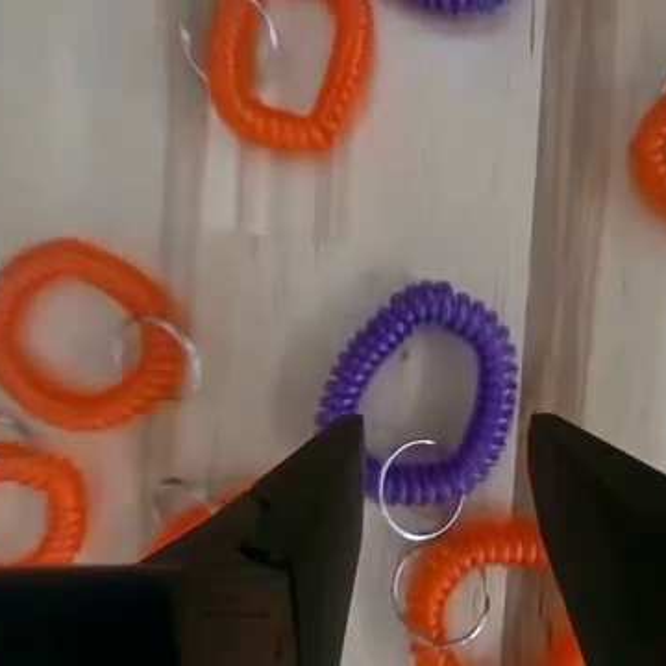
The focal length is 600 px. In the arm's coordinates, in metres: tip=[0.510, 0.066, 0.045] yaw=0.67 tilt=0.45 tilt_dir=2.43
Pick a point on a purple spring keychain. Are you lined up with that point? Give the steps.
Purple spring keychain: pixel (439, 481)
Going straight down, the gripper lands at: (456, 420)
Error right in the picture: about -0.004 m
Error up in the picture: about -0.015 m
Picture right, in the arm's axes = (cos(yaw), sin(yaw)) = (cos(0.67), sin(0.67)) = (0.784, 0.621)
Picture up, in the arm's axes = (-sin(yaw), cos(yaw)) = (-0.621, 0.784)
Move = error right * picture right + error up * picture up = -0.004 * (0.784, 0.621) + (-0.015) * (-0.621, 0.784) = (0.006, -0.014) m
Target = tip + move = (0.510, 0.066) + (0.006, -0.014) = (0.516, 0.052) m
Length of the move = sqrt(0.006^2 + (-0.014)^2) = 0.015 m
Lined up (within 0.02 m)? 0.015 < 0.02, so yes
